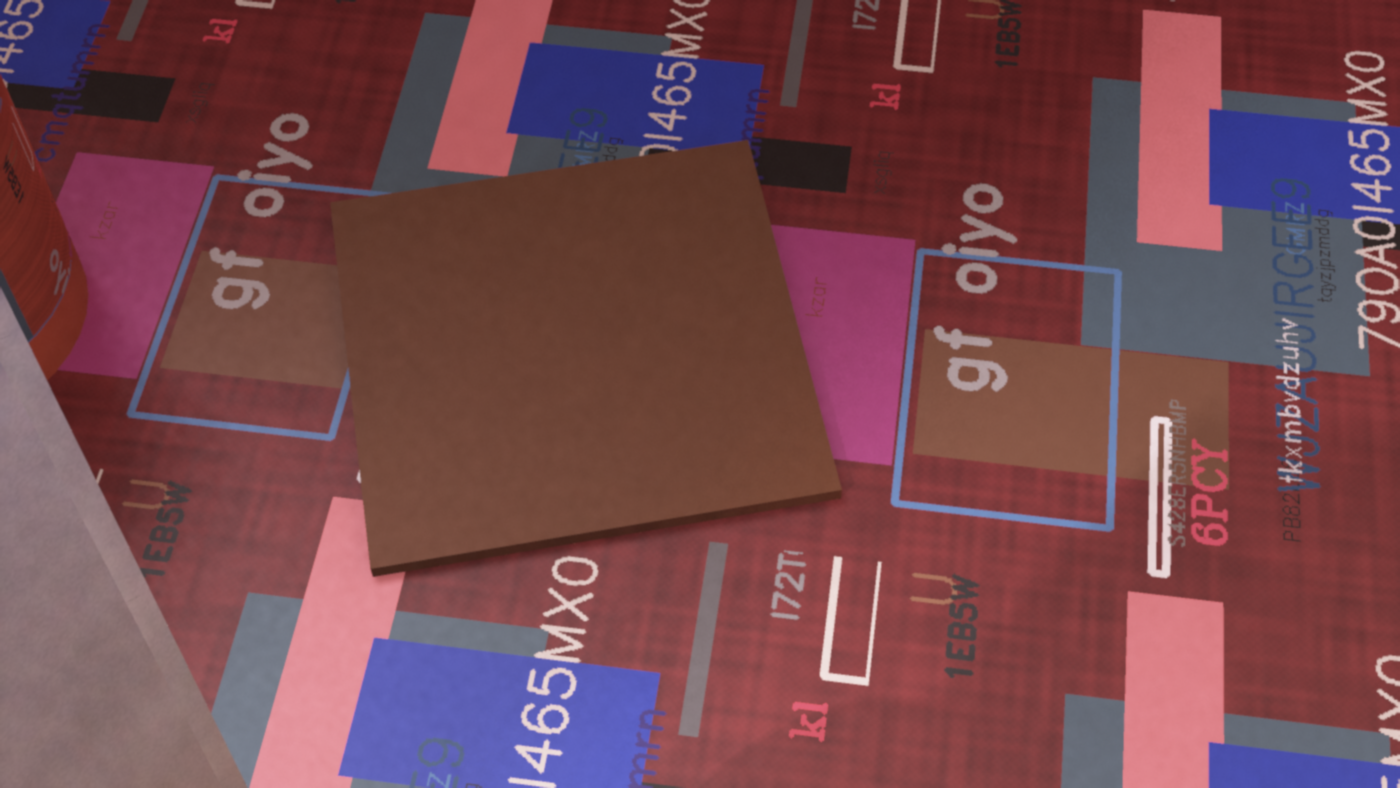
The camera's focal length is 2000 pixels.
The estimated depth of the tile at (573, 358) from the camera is 45.6cm.
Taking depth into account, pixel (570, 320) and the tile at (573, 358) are 1.1cm apart.
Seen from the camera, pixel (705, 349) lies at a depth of 45.7cm.
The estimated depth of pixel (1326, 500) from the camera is 43.7cm.
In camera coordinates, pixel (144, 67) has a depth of 51.3cm.
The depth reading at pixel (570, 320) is 46.2cm.
